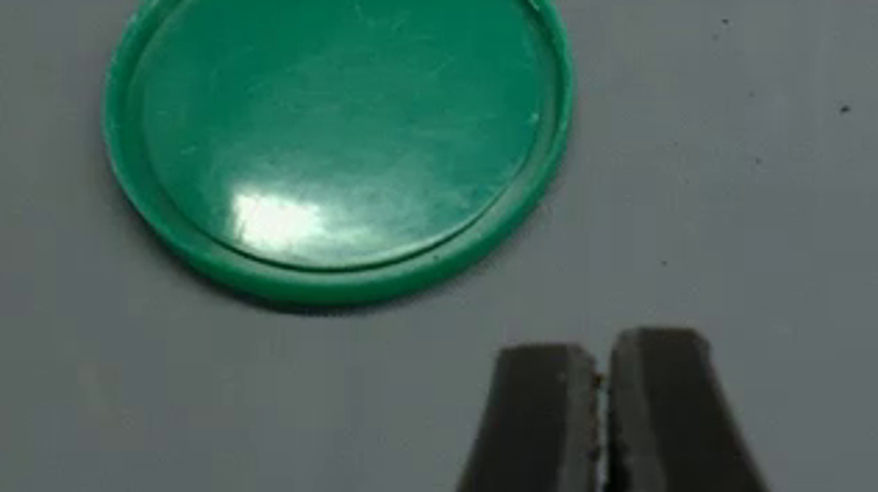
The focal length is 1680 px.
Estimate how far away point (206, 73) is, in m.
0.321
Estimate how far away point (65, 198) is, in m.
0.310
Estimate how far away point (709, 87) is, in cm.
31.8
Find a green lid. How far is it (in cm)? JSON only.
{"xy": [340, 95], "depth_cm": 31.6}
